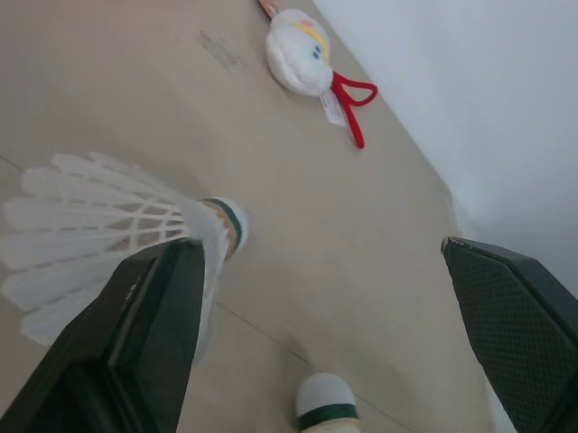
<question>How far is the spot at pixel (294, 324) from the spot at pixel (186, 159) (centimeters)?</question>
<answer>10.5</answer>
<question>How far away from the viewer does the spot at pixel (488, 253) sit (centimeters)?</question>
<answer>8.1</answer>
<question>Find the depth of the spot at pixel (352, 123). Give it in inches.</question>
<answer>13.8</answer>
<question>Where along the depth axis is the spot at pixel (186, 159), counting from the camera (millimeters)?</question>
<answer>179</answer>
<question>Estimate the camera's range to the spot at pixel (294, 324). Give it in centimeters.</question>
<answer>19.2</answer>
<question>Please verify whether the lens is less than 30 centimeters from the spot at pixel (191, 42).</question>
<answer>Yes.</answer>
